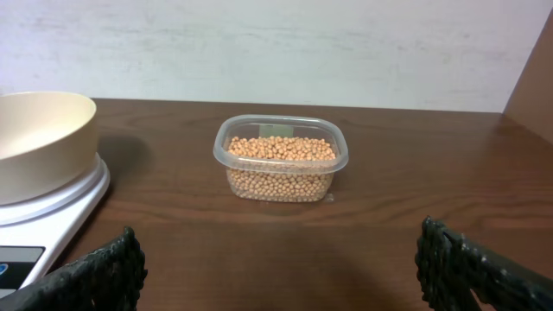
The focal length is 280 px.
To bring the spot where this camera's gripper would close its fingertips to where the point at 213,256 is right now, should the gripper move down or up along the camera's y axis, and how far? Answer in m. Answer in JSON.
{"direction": "down", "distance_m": 0.068}

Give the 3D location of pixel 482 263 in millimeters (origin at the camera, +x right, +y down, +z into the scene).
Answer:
(49, 25, 65)

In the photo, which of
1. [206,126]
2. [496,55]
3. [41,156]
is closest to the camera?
[41,156]

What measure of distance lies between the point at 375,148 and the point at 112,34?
1.733 ft

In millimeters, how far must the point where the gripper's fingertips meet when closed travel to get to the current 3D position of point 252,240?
215

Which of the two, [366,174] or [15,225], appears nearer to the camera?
[15,225]

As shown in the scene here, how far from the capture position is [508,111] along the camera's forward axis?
62.1cm

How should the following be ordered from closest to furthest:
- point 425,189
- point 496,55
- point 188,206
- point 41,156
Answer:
point 41,156
point 188,206
point 425,189
point 496,55

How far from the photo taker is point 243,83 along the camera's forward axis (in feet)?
1.92

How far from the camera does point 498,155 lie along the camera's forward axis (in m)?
0.48

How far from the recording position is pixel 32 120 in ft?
1.14

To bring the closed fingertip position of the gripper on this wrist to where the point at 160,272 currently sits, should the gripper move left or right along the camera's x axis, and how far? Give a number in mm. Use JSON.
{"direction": "left", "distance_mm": 108}

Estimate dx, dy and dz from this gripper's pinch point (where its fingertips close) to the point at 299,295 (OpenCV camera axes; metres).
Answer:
(0.023, 0.093, 0.157)

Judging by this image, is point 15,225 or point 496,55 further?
point 496,55

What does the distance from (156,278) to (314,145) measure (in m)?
0.24

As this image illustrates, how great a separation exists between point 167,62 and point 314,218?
1.421 feet

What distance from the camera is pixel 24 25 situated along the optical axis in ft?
1.68

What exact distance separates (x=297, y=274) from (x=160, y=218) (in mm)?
167

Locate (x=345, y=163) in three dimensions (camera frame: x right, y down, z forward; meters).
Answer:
(0.080, 0.011, 0.314)

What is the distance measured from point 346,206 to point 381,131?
9.32 inches

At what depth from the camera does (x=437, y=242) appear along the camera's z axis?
0.08m

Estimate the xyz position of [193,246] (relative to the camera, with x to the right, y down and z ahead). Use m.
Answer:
(-0.083, 0.096, 0.291)

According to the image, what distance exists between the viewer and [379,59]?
0.57 metres

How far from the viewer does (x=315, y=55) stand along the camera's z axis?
56.0 cm

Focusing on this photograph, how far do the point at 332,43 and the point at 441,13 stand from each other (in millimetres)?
210

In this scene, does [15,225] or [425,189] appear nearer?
[15,225]

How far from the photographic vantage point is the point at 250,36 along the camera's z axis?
53.7 centimetres
